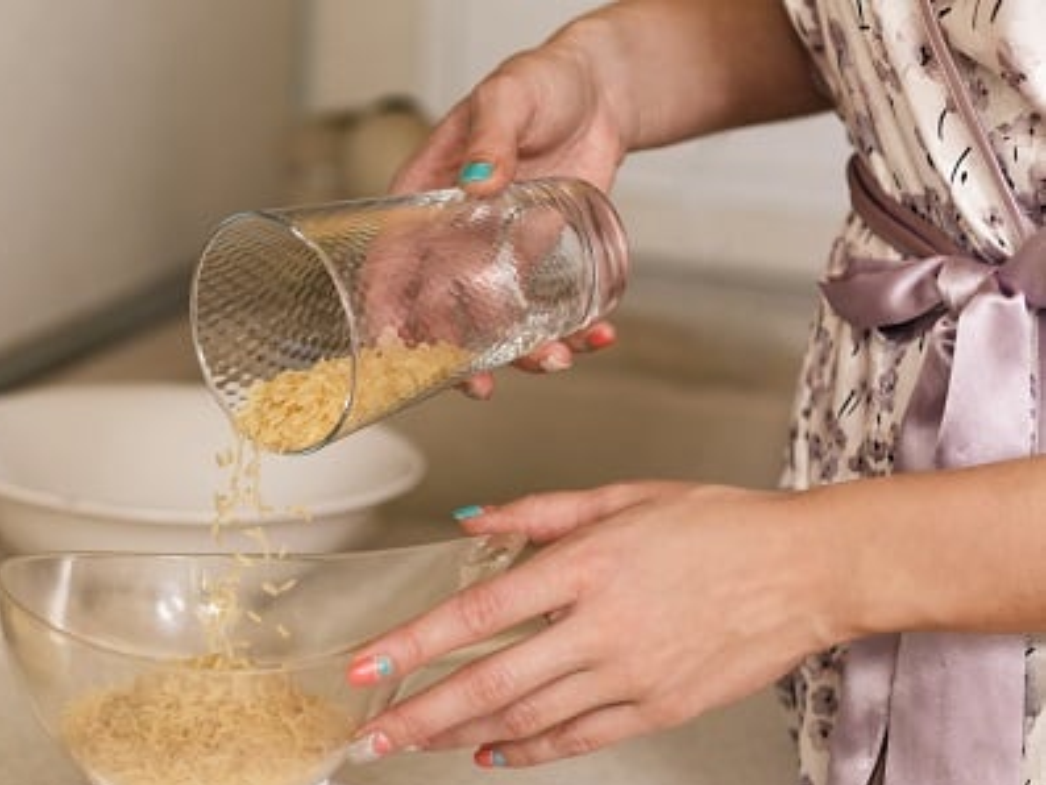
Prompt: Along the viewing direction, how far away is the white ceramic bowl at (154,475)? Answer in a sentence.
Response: The scene depth at the white ceramic bowl at (154,475) is 186 cm.

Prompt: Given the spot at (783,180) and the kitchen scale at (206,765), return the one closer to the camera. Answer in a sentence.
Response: Looking at the spot at (783,180) and the kitchen scale at (206,765), what sits nearer the lens is the kitchen scale at (206,765).

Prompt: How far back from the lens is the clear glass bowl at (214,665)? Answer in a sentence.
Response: The camera's distance to the clear glass bowl at (214,665) comes out to 137 cm.

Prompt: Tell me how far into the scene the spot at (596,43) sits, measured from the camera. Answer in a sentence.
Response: As far as I can tell, the spot at (596,43) is 162 cm from the camera.

